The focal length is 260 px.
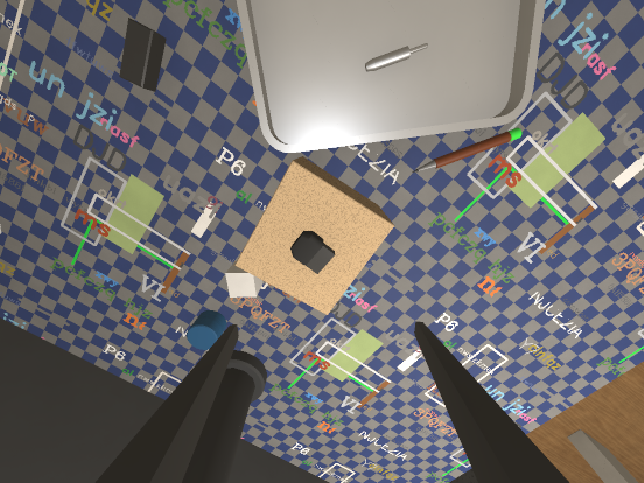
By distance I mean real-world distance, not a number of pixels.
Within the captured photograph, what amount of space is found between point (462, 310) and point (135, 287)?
17.34 inches

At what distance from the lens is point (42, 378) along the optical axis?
1.449 ft

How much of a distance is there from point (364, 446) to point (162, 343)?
376 mm

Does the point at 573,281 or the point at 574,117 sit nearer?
the point at 574,117

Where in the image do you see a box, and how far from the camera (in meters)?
(326, 219), 0.223 meters

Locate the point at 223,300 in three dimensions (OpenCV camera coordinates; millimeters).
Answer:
(-133, 81, 354)

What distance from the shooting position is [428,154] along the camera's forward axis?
0.282 metres

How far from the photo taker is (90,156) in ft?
0.966

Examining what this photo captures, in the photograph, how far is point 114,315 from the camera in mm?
368

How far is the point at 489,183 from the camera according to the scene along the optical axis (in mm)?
290

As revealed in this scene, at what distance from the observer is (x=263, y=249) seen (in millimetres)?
234

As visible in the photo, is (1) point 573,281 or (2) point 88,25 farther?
(1) point 573,281

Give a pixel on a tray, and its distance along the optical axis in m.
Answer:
[376,16], 0.240 m

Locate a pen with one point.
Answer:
(471, 149)

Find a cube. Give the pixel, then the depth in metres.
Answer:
[242, 282], 0.306 metres

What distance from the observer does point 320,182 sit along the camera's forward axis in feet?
0.697

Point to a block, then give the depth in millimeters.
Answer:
(142, 55), 240 millimeters

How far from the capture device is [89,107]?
0.910 ft

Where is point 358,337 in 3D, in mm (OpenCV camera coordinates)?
(53, 138, 368)

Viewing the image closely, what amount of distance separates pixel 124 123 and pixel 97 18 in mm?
90

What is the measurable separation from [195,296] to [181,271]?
0.040m

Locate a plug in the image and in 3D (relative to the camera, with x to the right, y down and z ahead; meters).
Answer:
[312, 251], at (-0.008, 0.009, 0.215)

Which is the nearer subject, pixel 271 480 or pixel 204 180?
pixel 204 180
